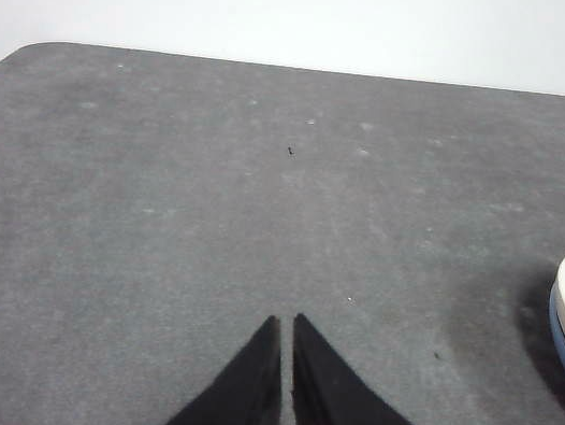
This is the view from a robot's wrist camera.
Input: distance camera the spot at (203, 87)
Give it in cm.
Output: 59.7 centimeters, roughly.
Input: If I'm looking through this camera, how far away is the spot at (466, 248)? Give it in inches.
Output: Roughly 14.7 inches from the viewpoint.
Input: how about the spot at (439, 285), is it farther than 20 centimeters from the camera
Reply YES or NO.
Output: YES
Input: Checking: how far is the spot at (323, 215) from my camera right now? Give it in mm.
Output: That's 387 millimeters.
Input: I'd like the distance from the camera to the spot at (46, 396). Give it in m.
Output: It's roughly 0.228 meters from the lens.
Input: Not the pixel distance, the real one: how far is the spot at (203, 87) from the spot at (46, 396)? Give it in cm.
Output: Roughly 43.9 centimeters in a straight line.
